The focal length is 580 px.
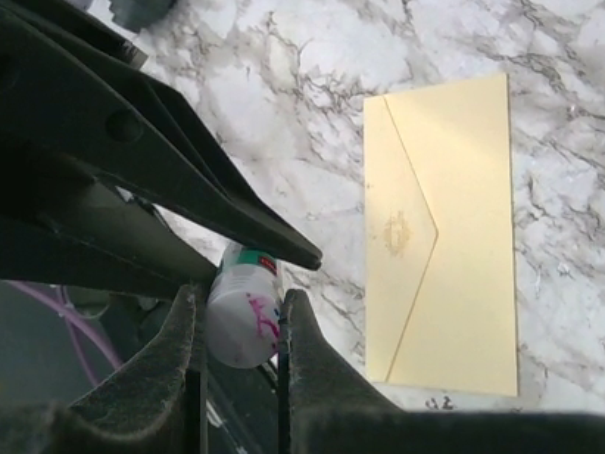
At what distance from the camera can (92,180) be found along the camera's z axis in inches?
6.00

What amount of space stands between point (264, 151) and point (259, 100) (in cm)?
4.7

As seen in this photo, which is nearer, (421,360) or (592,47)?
(592,47)

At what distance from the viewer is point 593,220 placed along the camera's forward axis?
1.215 feet

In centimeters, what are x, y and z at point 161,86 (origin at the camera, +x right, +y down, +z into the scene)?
(-4.5, -4.5, 18.2)

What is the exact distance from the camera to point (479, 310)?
0.403m

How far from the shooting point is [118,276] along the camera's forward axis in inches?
6.06

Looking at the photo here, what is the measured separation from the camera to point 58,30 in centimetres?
13.2

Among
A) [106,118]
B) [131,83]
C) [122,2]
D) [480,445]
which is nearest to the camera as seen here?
[480,445]

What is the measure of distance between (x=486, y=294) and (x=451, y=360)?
5.3 centimetres

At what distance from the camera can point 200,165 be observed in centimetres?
17.0

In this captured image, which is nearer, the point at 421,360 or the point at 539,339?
the point at 539,339

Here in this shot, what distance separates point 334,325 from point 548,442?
43.6cm

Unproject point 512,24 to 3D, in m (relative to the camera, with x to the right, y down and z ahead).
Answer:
(0.147, -0.142, 0.407)

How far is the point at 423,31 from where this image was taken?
443mm

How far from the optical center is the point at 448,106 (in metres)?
0.426

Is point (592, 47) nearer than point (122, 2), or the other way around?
point (592, 47)

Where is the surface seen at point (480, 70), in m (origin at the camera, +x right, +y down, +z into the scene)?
(0.127, -0.112, 0.416)

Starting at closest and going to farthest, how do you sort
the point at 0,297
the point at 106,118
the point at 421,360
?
the point at 106,118 < the point at 421,360 < the point at 0,297

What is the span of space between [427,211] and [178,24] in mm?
336

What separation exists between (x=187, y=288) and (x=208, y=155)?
61 mm

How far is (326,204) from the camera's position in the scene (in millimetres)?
477

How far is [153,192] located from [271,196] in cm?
36.1
